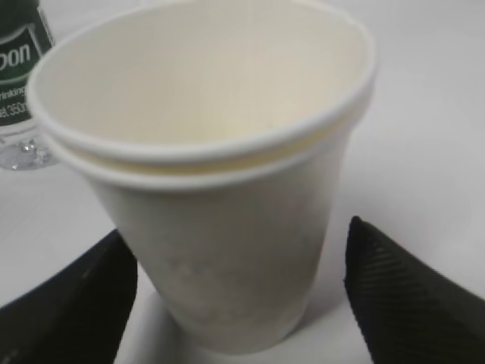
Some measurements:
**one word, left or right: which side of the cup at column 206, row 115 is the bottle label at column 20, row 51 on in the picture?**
left

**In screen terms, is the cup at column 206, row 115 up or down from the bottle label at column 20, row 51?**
down

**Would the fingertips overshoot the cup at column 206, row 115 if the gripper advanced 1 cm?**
no

